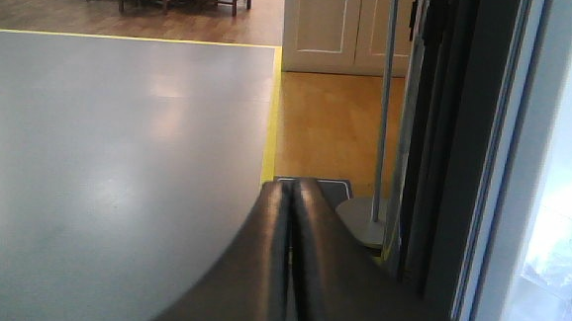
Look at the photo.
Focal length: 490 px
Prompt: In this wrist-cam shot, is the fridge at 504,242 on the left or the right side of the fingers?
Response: right

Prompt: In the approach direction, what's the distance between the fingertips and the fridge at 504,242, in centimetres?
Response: 29.2 cm

